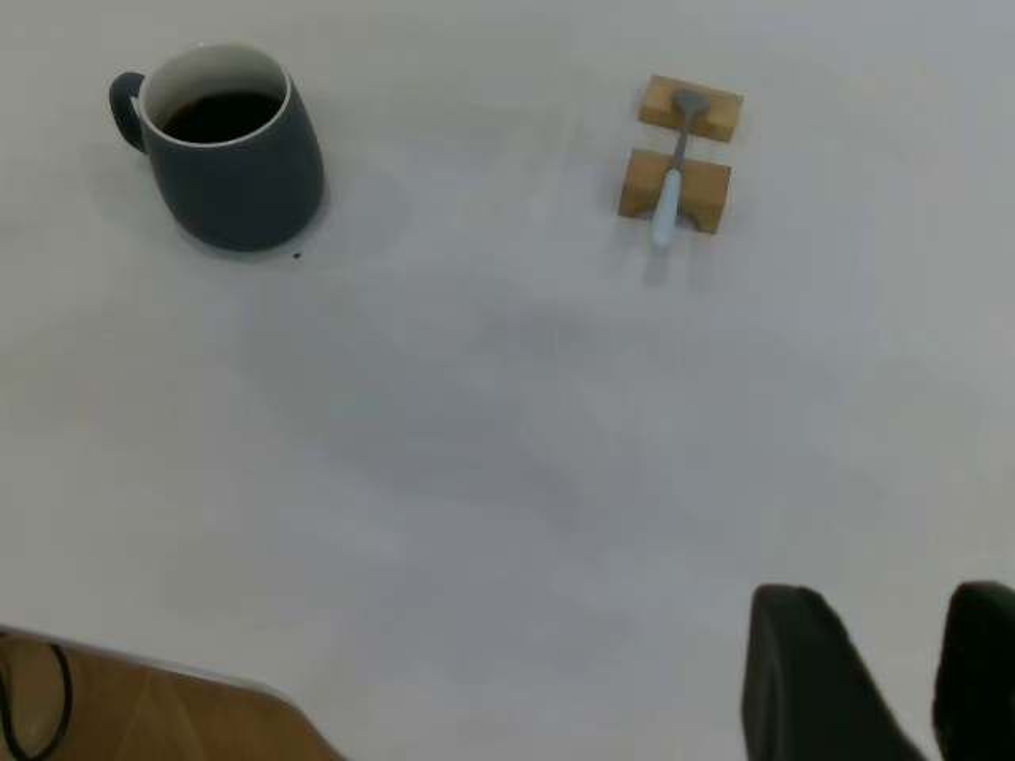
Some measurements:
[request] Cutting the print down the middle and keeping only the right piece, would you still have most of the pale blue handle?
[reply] yes
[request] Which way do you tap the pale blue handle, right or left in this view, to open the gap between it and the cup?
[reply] right
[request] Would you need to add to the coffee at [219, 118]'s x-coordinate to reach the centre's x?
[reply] yes
